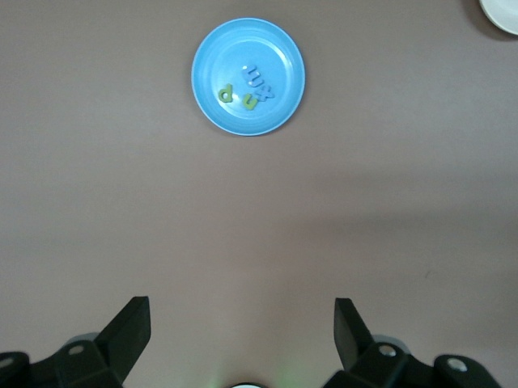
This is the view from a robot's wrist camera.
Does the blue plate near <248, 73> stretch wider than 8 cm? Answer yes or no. Yes.
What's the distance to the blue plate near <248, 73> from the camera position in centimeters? 56.6 cm.
